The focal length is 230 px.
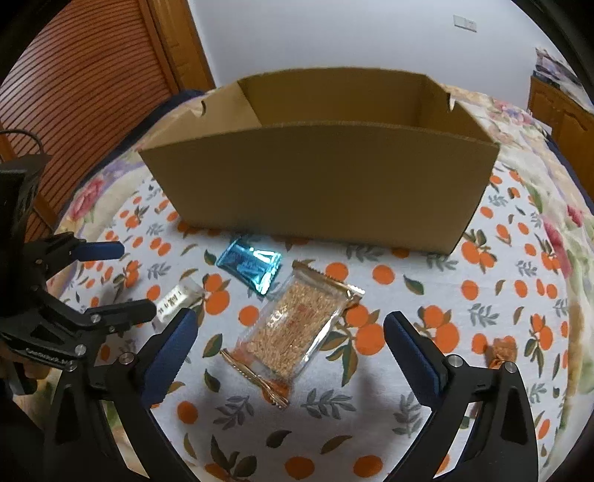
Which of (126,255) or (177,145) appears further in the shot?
(126,255)

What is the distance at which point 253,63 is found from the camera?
4.443ft

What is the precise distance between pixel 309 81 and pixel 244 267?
29.6cm

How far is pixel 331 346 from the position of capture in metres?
0.164

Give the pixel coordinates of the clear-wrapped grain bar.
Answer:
(297,326)

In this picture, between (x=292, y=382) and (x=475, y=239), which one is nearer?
(x=292, y=382)

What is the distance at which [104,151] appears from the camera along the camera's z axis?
52.2 cm

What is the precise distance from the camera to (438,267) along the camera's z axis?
184 mm

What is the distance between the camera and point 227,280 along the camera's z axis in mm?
218

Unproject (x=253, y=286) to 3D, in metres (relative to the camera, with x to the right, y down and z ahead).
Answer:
(-0.033, 0.036, 0.199)

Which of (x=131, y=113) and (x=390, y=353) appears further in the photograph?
(x=131, y=113)

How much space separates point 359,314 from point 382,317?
0.78 inches

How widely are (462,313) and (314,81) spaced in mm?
359

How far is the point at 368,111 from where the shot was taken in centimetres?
30.1

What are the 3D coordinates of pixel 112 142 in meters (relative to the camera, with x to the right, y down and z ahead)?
(-0.606, -0.350, 0.540)

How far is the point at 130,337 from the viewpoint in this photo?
0.191m

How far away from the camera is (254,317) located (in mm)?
189

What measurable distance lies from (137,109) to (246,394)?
928 millimetres
